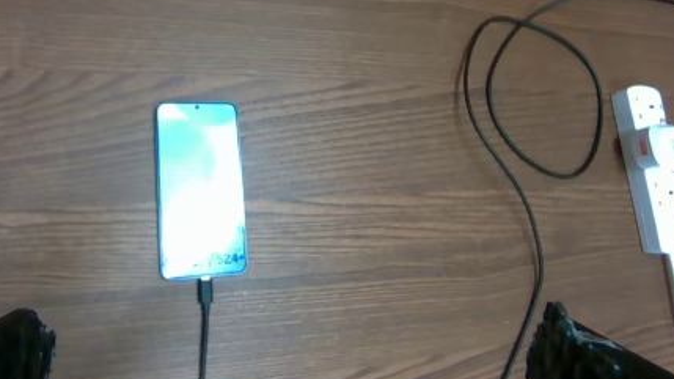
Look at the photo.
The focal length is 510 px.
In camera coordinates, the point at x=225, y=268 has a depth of 45.0 cm.
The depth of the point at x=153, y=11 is 46.4 cm.
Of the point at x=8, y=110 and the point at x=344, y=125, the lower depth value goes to the point at x=8, y=110.
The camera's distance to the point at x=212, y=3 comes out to 48.7 cm.
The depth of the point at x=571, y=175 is 63.3 cm.
